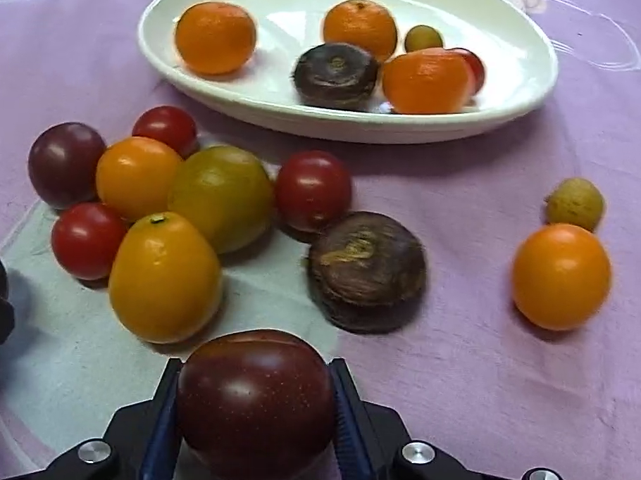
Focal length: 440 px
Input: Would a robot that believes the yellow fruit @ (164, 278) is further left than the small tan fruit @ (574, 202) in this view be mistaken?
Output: no
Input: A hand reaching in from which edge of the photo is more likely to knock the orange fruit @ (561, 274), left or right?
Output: right
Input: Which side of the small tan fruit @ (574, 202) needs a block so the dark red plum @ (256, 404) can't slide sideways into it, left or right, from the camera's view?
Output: left
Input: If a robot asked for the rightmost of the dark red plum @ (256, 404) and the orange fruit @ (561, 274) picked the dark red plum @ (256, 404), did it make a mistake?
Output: yes
